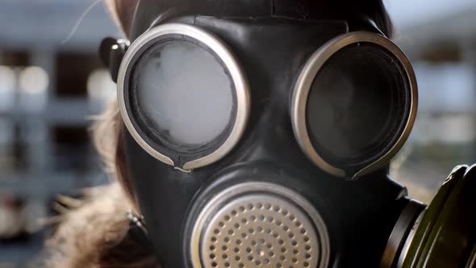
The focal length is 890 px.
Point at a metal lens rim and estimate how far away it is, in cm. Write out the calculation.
Pixel: (227, 62)
Endpoints: (146, 31), (231, 148)
Size in pixels = sqrt((231 - 146)^2 + (148 - 31)^2) = 145 px
True size ≈ 6.6 cm
Depth = focal length * true size / size in pixels = 890 * 6.6 / 145 = 40.5 cm
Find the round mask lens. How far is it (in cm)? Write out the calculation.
Pixel: (182, 95)
Endpoints: (155, 27), (211, 161)
Size in pixels = sqrt((211 - 155)^2 + (161 - 27)^2) = 145 px
True size ≈ 6.7 cm
Depth = focal length * true size / size in pixels = 890 * 6.7 / 145 = 41.1 cm
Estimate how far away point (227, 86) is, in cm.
40.9
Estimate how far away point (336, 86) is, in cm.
41.1
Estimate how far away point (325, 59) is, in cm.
40.1
